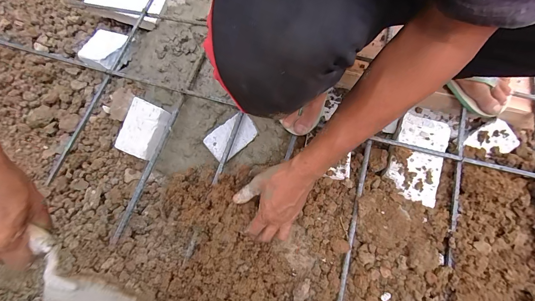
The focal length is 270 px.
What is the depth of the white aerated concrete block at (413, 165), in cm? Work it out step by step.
Edge pixels: (429, 119), (407, 199)
True span ≈ 17.0 cm
Span in the image = √((429 - 407)² + (199 - 119)²) = 83 px
Depth = focal length × true span / span in the image = 270 × 17.0 / 83 = 55.3 cm
